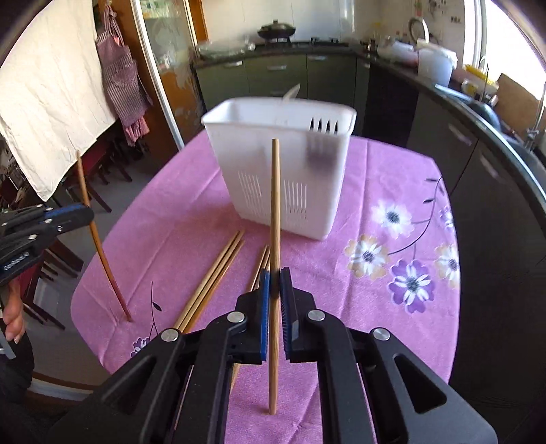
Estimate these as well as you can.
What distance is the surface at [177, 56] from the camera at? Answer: Approximately 103.1cm
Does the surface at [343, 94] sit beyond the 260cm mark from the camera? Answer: No
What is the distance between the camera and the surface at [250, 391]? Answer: Approximately 16.8cm
